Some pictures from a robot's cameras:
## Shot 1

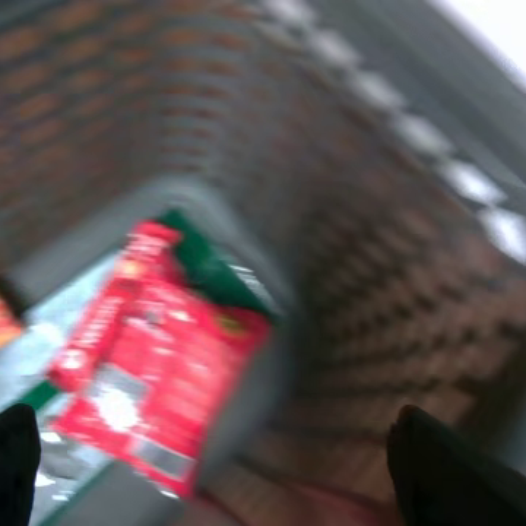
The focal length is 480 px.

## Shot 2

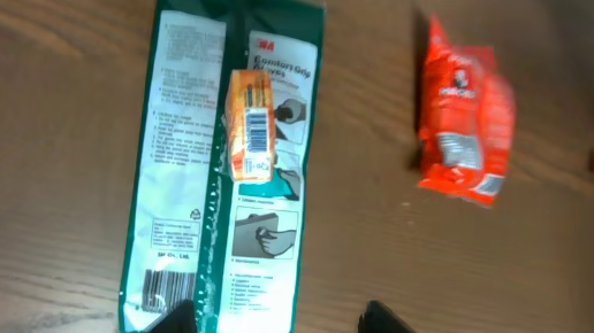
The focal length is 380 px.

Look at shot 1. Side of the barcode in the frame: left.
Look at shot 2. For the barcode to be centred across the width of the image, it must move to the right.
